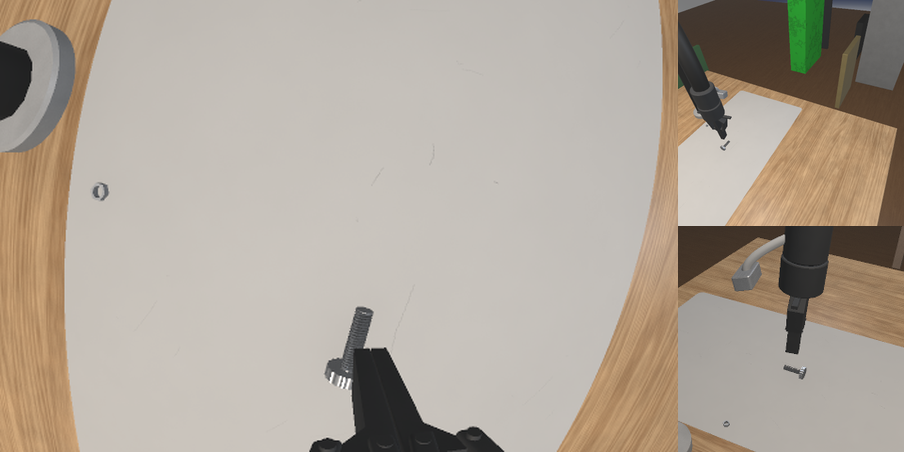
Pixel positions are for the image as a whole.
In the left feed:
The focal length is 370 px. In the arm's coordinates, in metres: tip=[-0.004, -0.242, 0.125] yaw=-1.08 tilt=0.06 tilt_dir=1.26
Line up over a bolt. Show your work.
Bolt: pixel (356, 340)
Going straight down, the gripper lands at: (359, 335)
Offset right in the picture ≈ -0.002 m
Offset up in the picture ≈ -0.002 m
Picture right, in the arm's axes = (cos(yaw), sin(yaw)) = (cos(-1.08), sin(-1.08)) = (0.471, -0.882)
Picture up, in the arm's axes = (-sin(yaw), cos(yaw)) = (0.882, 0.471)
Move = offset right × picture right + offset up × picture up = -0.002 × (0.471, -0.882) + (-0.002) × (0.882, 0.471) = (-0.003, 0.001) m
Target = tip + move = (-0.004, -0.242) + (-0.003, 0.001) = (-0.007, -0.241) m
Length of the move = √((-0.003)² + 0.001²) = 0.003 m
Lined up already (within 0.02 m)? 0.003 < 0.02, so yes
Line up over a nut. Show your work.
Nut: pixel (96, 191)
Going straight down, the gripper lands at: (359, 335)
Offset right in the picture ≈ -0.152 m
Offset up in the picture ≈ 0.080 m
Picture right, in the arm's axes = (cos(yaw), sin(yaw)) = (cos(-1.08), sin(-1.08)) = (0.471, -0.882)
Picture up, in the arm's axes = (-sin(yaw), cos(yaw)) = (0.882, 0.471)
Move = offset right × picture right + offset up × picture up = -0.152 × (0.471, -0.882) + 0.080 × (0.882, 0.471) = (-0.001, 0.172) m
Target = tip + move = (-0.004, -0.242) + (-0.001, 0.172) = (-0.005, -0.070) m
Length of the move = √((-0.001)² + 0.172²) = 0.172 m
Lined up already (within 0.02 m)? 0.172 ≥ 0.02, so no
